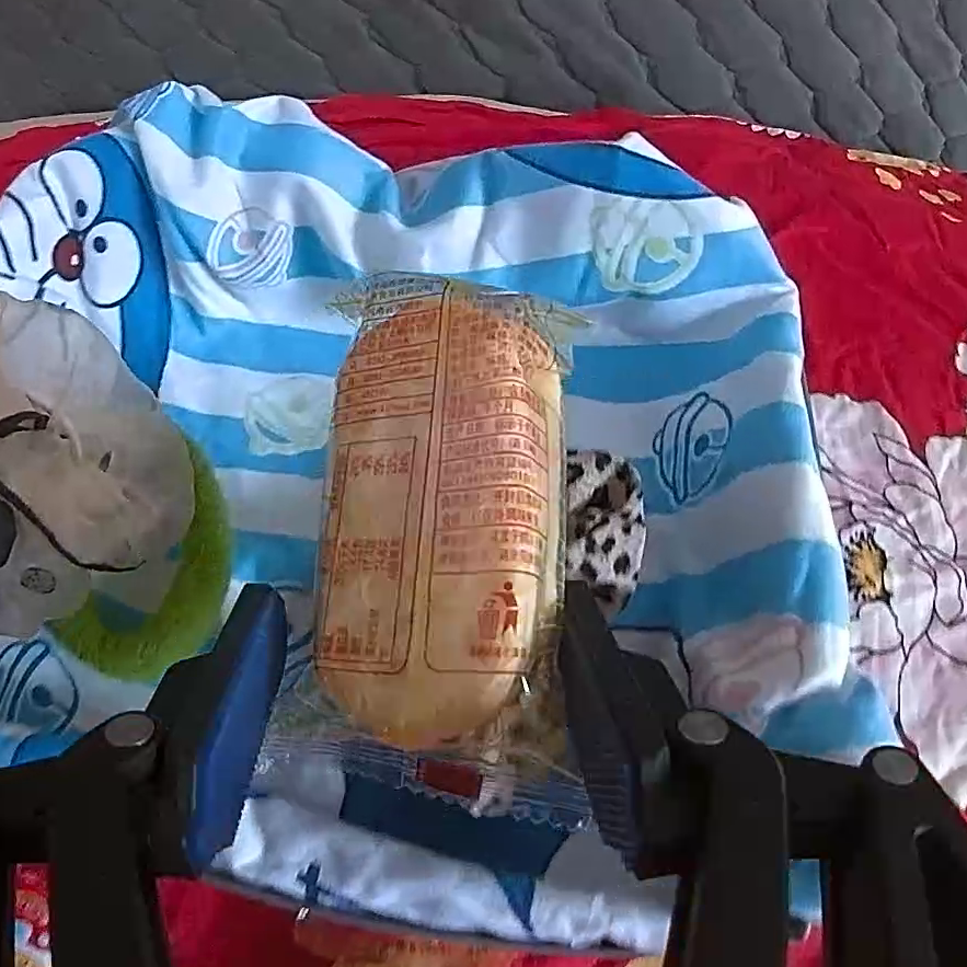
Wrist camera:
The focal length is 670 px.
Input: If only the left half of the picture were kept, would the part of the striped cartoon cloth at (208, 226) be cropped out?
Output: No
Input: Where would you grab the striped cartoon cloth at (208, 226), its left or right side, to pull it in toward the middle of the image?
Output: Right
